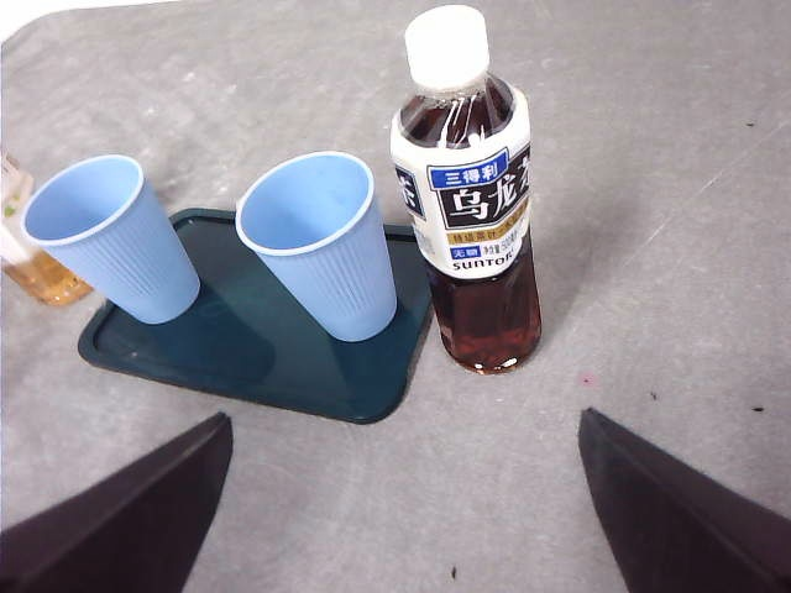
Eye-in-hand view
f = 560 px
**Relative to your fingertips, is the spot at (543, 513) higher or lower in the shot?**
The spot at (543, 513) is lower in the shot.

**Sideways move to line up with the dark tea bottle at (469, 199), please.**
Roughly 2.6 centimeters right.

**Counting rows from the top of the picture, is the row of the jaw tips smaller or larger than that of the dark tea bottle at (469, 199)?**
The row number is larger for the jaw tips.

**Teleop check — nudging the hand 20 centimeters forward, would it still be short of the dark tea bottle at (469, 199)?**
Nope.

